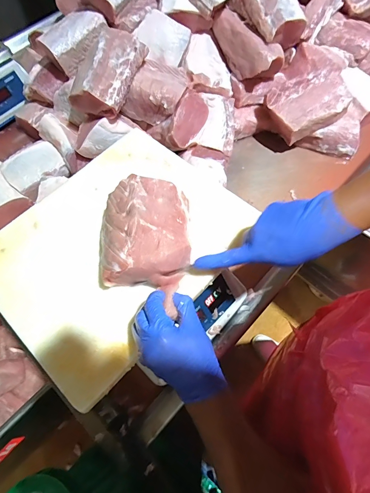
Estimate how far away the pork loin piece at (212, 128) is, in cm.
72.0
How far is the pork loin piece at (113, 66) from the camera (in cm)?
64.2
